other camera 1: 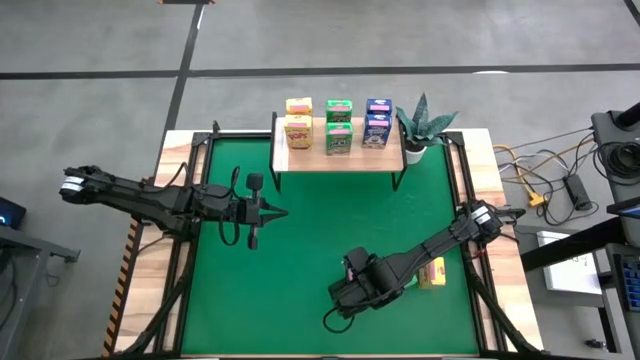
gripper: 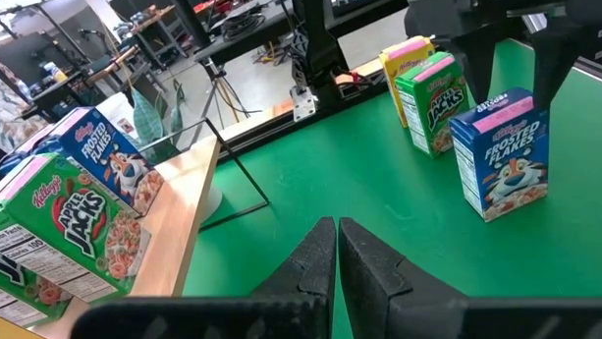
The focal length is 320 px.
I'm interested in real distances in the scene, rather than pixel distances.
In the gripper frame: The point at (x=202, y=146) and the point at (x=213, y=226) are 16.7 centimeters apart.
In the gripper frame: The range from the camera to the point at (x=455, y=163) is 41.9 centimeters.
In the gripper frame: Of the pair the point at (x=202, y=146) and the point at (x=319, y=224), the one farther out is the point at (x=202, y=146).
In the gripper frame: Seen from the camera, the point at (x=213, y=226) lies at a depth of 55.7 centimeters.
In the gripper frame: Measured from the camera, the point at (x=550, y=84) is 23.9 centimeters away.
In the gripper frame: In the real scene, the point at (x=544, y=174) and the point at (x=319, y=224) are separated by 32.3 centimeters, point to point.
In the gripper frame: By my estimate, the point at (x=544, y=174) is 31.3 centimeters from the camera.
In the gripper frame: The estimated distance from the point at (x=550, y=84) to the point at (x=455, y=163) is 18.9 centimeters.
